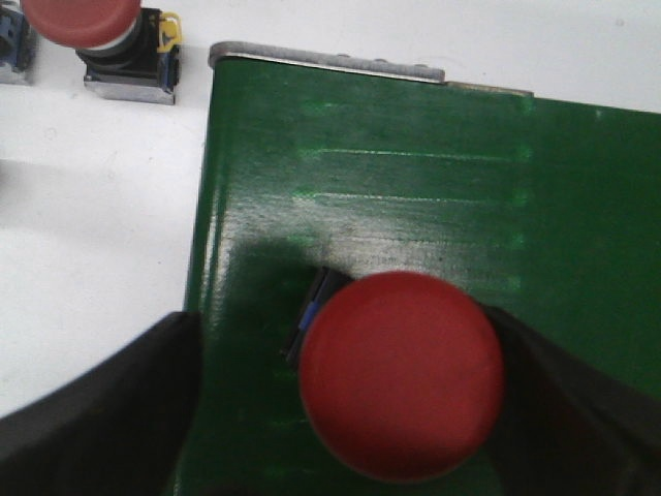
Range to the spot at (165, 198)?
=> 23.3 cm
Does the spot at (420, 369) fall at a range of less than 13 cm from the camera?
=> yes
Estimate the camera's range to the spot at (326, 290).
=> 15.5 cm
